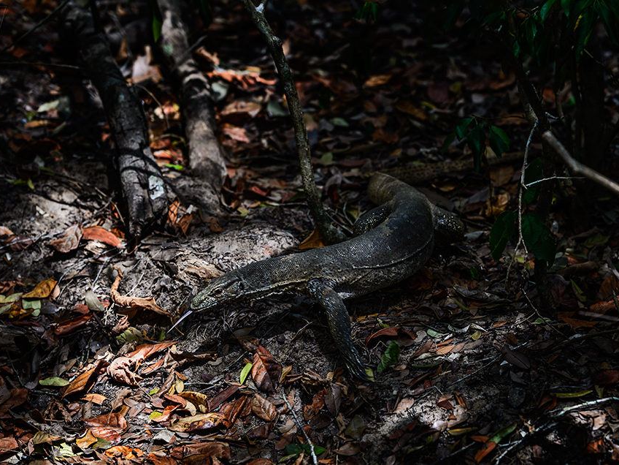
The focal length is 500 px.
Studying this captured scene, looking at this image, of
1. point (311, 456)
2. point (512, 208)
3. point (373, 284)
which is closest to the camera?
point (311, 456)

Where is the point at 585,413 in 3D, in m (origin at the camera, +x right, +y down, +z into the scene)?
(1.56, 1.02, 2.84)

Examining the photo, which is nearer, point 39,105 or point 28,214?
point 28,214

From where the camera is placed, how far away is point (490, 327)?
359cm

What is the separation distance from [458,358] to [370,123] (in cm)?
380

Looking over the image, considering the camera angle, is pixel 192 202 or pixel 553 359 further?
pixel 192 202

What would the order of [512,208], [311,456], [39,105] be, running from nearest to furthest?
[311,456] → [512,208] → [39,105]

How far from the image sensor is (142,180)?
15.6 ft

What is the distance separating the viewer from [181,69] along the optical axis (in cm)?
648

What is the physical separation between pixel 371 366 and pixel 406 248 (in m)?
1.06

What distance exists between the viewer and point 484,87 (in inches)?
269

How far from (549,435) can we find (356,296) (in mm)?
1645

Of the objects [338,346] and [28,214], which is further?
[28,214]

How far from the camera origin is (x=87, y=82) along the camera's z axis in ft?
22.4

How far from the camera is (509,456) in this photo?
2744 millimetres

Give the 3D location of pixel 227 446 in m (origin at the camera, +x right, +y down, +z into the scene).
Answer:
(-0.52, 1.35, 3.15)

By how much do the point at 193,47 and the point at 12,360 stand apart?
181 inches

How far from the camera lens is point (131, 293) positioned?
425 centimetres

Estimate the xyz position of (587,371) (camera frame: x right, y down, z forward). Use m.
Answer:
(1.71, 0.85, 3.09)

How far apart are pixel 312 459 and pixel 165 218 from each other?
264cm

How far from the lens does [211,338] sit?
388cm

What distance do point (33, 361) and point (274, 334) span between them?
1894 mm

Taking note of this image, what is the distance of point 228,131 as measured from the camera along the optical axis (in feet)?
20.8
